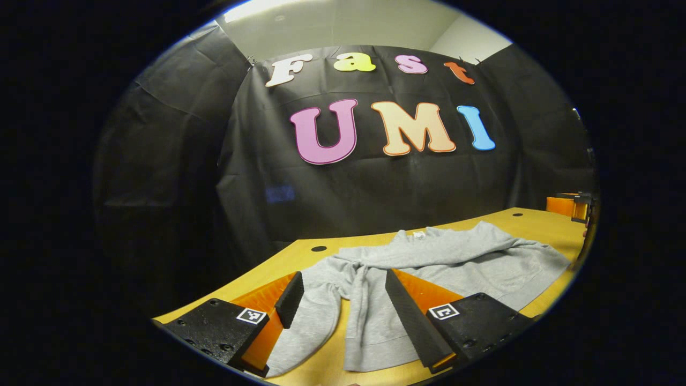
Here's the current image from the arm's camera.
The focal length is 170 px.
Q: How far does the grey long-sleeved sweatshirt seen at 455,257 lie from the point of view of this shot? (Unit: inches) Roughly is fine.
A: 10in
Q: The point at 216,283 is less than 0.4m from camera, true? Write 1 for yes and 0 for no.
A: 0
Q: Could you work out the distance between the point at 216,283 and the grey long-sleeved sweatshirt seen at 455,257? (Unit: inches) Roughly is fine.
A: 37in
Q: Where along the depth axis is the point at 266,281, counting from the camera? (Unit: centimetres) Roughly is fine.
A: 31cm
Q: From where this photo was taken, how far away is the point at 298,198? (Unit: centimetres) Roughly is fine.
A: 69cm
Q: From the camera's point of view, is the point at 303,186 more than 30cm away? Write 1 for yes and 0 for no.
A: 1
